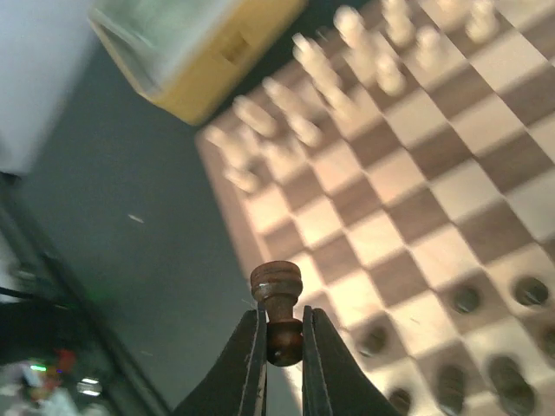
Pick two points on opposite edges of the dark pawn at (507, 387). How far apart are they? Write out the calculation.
Physical size ≈ 1.3 cm
Edges: (497, 392), (525, 381)
Apparent size = √((525 - 497)² + (392 - 381)²) = 30 px
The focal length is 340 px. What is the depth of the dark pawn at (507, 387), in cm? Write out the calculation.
Depth = focal length · physical size / apparent size = 340 · 1.3 / 30 = 14.7 cm
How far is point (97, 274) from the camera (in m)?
0.381
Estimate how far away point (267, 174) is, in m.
0.272
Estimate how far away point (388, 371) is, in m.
0.208
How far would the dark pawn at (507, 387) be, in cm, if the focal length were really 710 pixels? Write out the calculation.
Depth = focal length · physical size / apparent size = 710 · 1.3 / 30 = 30.8 cm
